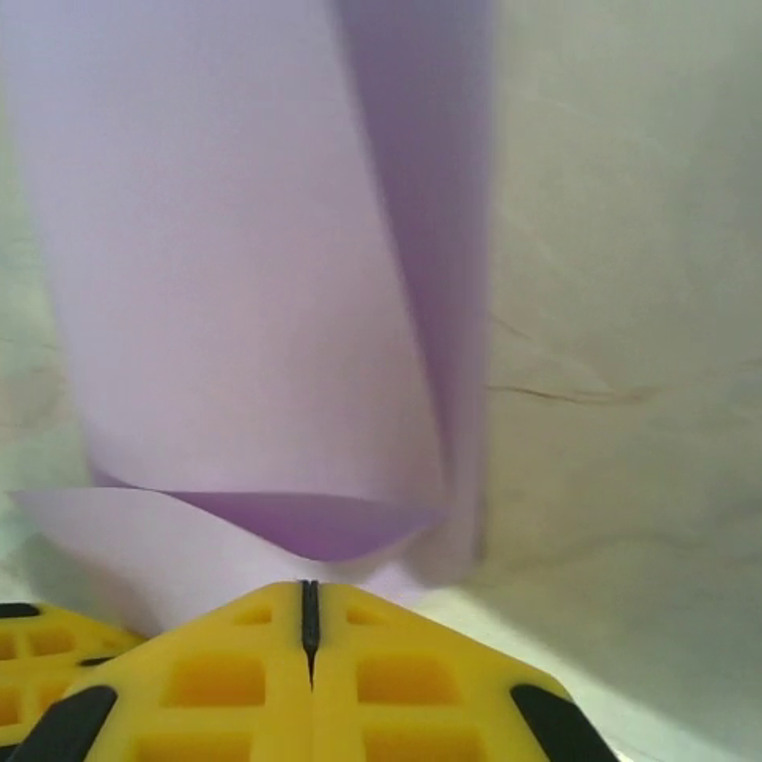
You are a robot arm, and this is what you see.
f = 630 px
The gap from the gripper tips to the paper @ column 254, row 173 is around 2.7 in.
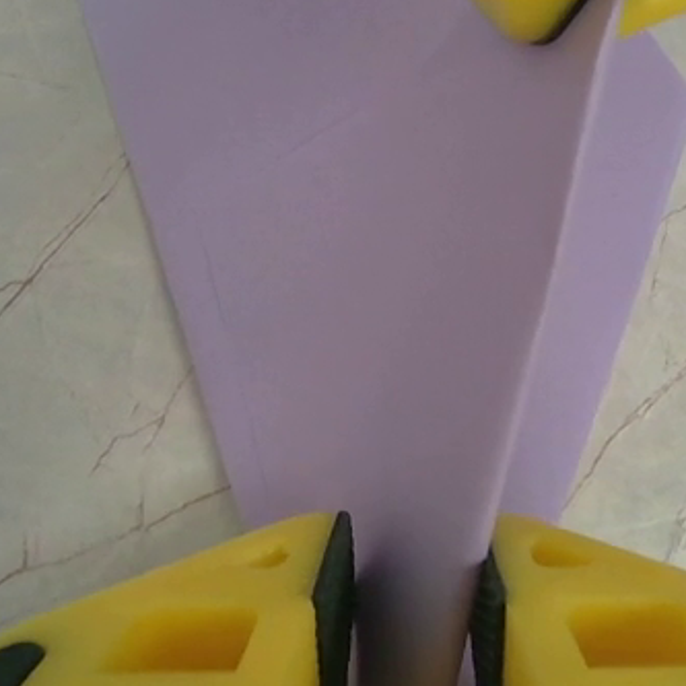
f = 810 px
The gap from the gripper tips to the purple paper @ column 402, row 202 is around 1.9 in.
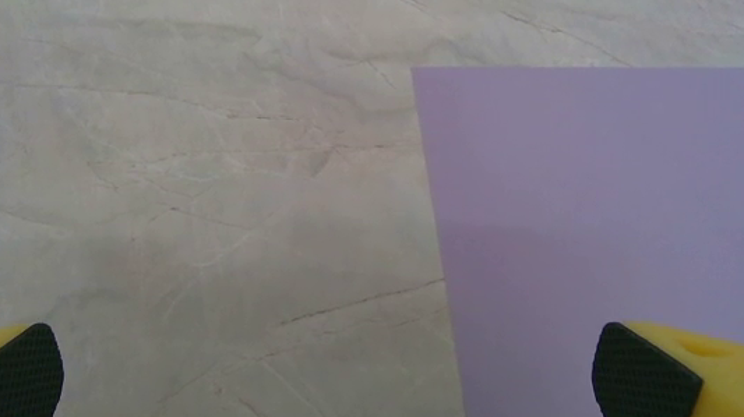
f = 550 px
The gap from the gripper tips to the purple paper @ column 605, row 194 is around 4.7 in.
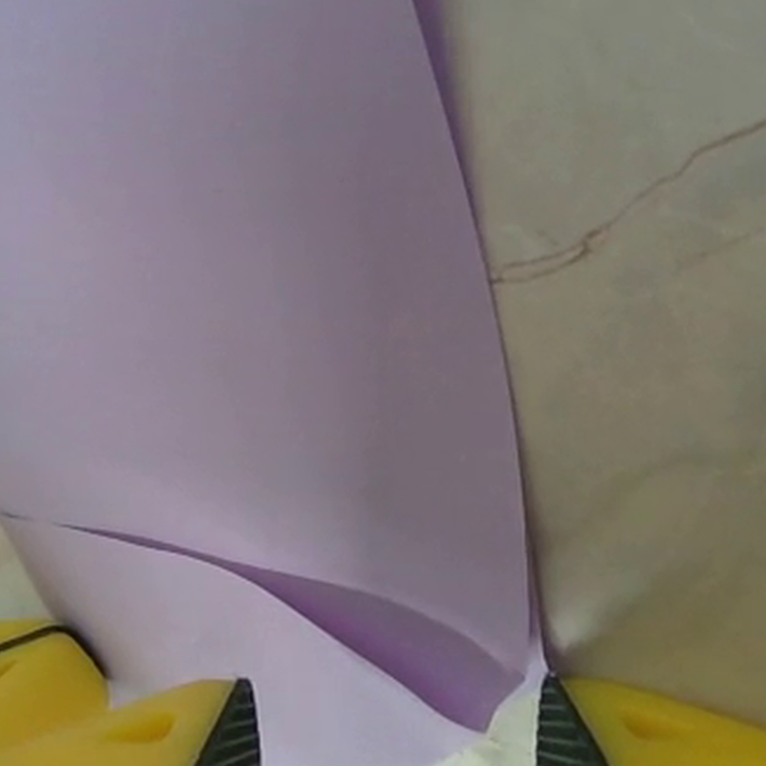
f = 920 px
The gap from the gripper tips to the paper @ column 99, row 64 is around 2.8 in.
